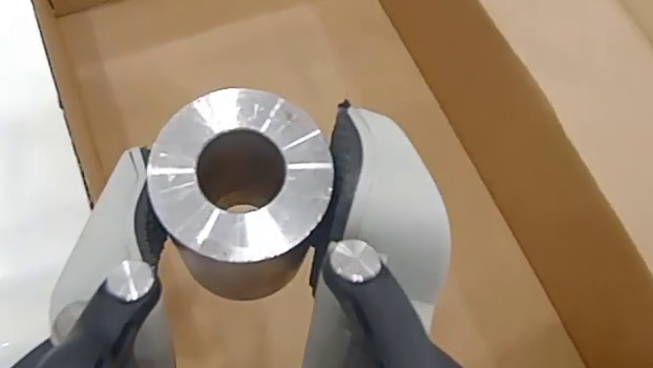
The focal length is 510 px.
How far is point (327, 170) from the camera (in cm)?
10.9
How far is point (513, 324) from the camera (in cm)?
25.7
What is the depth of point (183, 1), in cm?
31.5
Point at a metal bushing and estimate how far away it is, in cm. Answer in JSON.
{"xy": [237, 230], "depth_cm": 10.3}
